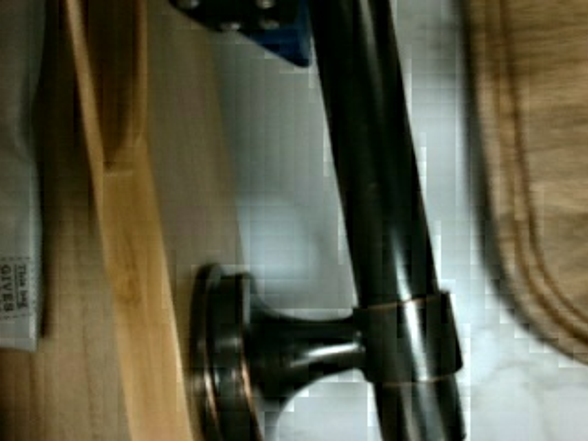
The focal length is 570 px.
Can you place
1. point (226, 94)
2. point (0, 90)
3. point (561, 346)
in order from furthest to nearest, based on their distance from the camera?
point (226, 94)
point (561, 346)
point (0, 90)

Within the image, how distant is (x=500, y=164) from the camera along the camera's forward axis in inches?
8.24

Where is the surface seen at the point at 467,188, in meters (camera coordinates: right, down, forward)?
(0.070, -0.013, 0.225)

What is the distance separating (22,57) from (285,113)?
3.81 inches

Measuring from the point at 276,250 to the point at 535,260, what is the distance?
0.331 ft

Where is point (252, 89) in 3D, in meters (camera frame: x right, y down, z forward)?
(-0.017, -0.054, 0.236)

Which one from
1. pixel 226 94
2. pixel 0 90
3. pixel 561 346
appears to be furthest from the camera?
pixel 226 94

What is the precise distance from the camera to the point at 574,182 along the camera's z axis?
208mm

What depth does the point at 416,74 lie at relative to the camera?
229mm

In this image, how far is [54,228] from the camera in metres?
0.184

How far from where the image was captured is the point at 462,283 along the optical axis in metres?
0.224

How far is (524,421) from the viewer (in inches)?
8.64

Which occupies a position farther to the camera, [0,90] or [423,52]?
[423,52]

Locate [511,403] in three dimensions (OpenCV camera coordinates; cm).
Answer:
(8.6, 7.3, 22.0)

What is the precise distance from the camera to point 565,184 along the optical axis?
0.209 m

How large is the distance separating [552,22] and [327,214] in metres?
0.115

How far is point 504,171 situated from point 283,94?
94mm

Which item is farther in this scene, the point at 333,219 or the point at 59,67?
the point at 333,219

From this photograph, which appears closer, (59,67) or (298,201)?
(59,67)

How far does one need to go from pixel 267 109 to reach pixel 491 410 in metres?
0.151

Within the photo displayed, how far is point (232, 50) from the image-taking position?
237 millimetres

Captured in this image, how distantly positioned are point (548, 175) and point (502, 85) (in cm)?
3.9

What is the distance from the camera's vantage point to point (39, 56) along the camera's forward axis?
0.180 meters
